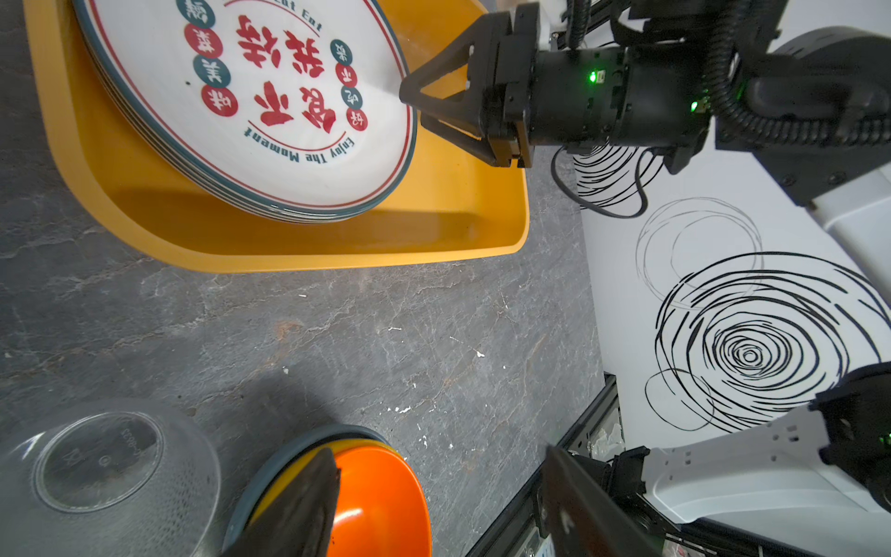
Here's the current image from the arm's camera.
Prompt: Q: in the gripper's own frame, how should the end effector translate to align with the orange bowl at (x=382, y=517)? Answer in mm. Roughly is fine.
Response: 40 millimetres left and 149 millimetres down.

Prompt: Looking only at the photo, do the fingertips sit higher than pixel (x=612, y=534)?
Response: Yes.

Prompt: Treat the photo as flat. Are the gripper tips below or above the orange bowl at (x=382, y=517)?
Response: Above.

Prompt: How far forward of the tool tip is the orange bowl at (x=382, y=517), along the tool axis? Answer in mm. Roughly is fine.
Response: 67 millimetres.

